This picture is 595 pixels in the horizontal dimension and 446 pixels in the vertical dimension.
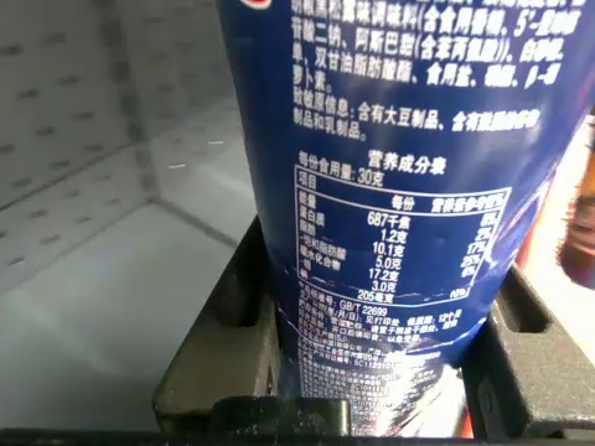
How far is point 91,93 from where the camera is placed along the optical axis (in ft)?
0.879

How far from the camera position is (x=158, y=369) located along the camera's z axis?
234mm

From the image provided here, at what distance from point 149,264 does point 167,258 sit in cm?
1.3

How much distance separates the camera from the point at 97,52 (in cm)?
25.9

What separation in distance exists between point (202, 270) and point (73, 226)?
98 millimetres

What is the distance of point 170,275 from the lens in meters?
0.278

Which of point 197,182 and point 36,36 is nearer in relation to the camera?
point 36,36

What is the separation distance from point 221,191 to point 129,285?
0.109 m

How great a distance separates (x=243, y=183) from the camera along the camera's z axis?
0.352 m

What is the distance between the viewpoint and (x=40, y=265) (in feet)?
0.923

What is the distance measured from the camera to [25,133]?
246mm

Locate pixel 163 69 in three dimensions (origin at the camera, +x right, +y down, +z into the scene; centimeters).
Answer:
(-9.7, -11.1, 30.4)

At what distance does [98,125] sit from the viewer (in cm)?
28.3

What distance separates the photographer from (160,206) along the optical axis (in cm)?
32.7

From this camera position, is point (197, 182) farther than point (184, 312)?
Yes

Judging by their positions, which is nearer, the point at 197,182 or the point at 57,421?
the point at 57,421

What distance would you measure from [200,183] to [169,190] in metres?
0.025

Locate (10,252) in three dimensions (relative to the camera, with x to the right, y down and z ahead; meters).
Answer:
(-0.180, 0.019, 0.268)

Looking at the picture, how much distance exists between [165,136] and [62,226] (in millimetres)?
100

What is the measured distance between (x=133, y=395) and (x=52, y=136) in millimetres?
163

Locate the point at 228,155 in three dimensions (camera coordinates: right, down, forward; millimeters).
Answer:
(-62, -62, 378)
